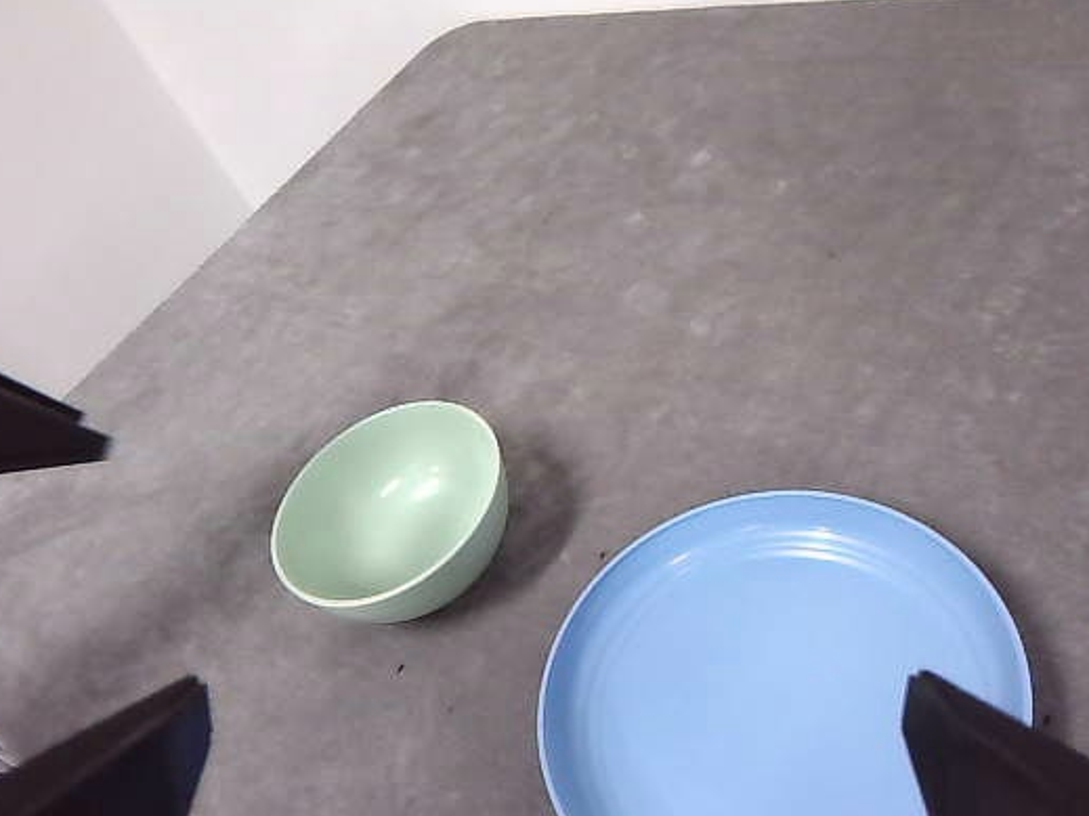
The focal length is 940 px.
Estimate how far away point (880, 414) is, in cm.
48.6
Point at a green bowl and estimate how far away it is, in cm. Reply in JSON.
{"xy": [387, 523], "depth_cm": 56.5}
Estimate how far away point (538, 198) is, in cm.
73.4
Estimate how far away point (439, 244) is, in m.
0.74
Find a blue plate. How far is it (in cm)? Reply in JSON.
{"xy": [729, 772], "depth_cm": 39.4}
